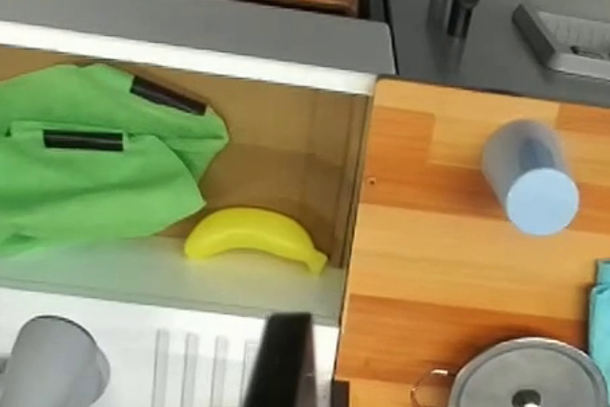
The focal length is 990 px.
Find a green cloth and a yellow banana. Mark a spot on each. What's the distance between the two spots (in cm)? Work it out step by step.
Green cloth: pixel (3, 176), depth ≈ 64.3 cm
Yellow banana: pixel (250, 233), depth ≈ 66.6 cm
Gap in the image plane ≈ 16.1 cm
Depth gap = 66.6 − 64.3 = 2.3 cm
Straight-line distance = √(gap in the image plane² + depth gap²) = √(16.1² + 2.3²) = 16.3 cm
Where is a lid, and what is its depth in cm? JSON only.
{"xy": [517, 384], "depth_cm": 61.8}
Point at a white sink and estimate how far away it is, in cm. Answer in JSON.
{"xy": [97, 44], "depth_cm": 56.6}
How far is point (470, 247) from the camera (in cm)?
59.3
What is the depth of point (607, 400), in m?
0.61
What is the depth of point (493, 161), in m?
0.56
